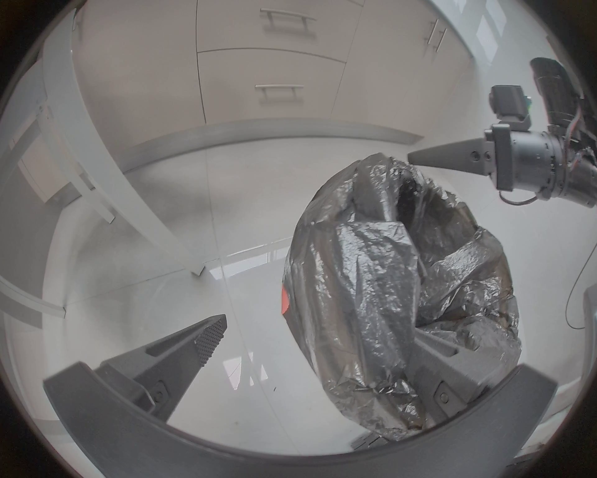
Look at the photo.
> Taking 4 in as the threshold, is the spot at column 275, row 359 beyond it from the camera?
yes
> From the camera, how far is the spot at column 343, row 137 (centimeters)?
71.1 cm
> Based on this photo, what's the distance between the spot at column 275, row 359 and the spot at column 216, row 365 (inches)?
4.3 in
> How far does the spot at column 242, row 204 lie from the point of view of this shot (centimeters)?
40.4 cm
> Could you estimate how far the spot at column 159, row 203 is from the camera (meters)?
0.362 m
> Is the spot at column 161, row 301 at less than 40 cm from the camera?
yes
